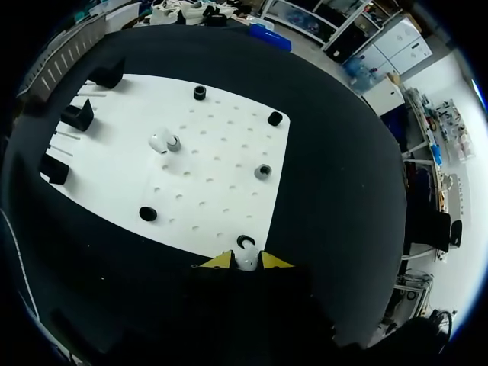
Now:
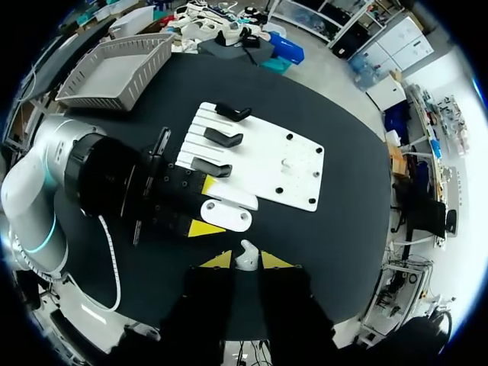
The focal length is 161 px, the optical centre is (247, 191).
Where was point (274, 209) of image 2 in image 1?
[147, 257]
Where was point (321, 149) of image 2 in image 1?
[281, 117]
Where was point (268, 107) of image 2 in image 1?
[181, 61]
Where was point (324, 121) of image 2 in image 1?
[295, 82]
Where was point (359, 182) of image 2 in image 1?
[366, 195]
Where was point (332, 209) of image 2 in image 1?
[308, 257]
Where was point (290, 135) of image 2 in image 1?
[201, 91]
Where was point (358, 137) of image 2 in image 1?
[360, 118]
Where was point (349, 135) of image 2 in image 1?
[345, 111]
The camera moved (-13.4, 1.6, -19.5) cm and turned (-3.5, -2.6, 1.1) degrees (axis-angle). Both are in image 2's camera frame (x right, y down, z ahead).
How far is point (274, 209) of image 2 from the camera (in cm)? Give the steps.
Same point in image 1: (147, 257)
Lens distortion: too large to triangulate
Depth ≈ 31.2 cm
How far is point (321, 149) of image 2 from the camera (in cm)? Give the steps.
Same point in image 1: (281, 117)
Lens distortion: too large to triangulate
Depth ≈ 33.8 cm
